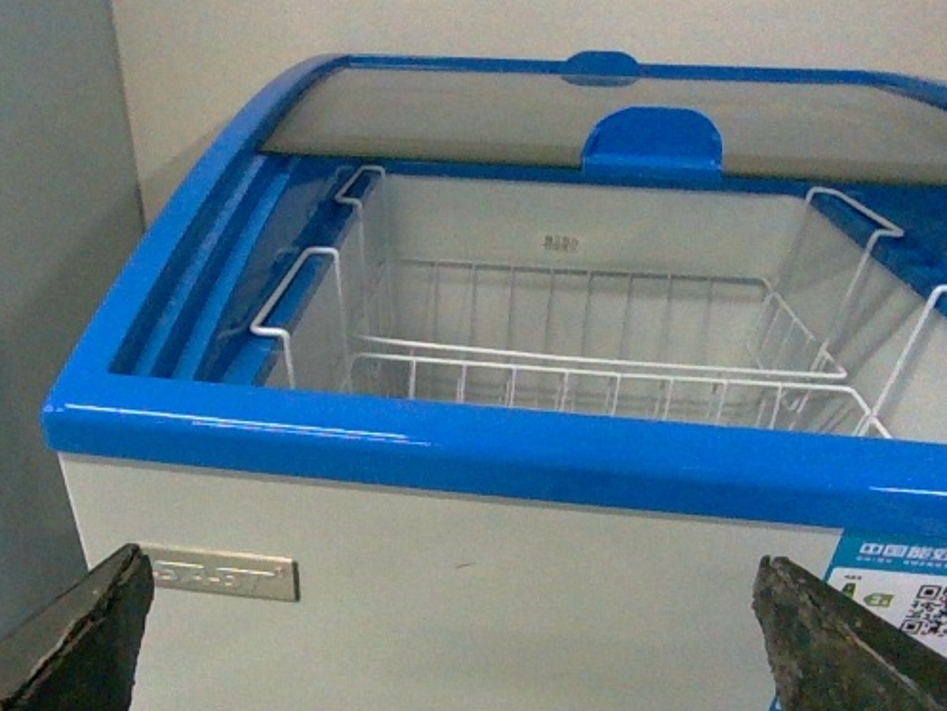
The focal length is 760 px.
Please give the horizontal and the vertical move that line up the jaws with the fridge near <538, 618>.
Needs 5.5 centimetres right and 15.7 centimetres down to point at the fridge near <538, 618>.
